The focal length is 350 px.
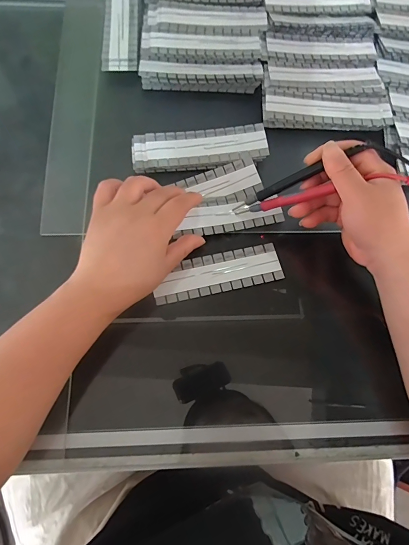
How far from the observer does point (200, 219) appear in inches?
13.46

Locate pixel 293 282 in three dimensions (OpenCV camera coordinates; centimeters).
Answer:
(25.7, 2.9, 100.3)

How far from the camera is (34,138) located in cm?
37.4

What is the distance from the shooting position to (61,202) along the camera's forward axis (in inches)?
13.68

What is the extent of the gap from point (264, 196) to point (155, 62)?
0.696ft

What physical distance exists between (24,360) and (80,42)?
0.367 meters

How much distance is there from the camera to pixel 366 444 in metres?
0.297

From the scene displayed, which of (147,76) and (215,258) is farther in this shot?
(147,76)

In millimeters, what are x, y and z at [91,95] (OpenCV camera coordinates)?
(-125, -197, 384)

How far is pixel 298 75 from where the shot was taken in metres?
0.398

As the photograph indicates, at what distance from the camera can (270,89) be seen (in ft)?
1.267

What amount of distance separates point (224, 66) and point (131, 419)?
0.913 metres

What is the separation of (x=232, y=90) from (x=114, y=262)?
0.256m

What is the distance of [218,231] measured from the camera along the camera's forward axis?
0.345 metres

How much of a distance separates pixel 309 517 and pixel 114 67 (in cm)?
47.3

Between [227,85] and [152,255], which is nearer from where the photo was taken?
[152,255]

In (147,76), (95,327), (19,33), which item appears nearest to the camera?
(95,327)

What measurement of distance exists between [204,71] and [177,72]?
0.101ft

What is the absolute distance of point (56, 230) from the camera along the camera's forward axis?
34.0 centimetres

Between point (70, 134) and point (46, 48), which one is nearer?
point (70, 134)

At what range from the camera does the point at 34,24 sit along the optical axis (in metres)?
0.429

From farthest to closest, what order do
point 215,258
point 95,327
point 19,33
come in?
1. point 19,33
2. point 215,258
3. point 95,327

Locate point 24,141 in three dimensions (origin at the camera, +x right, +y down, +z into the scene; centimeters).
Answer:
(-19.5, -14.2, 37.4)
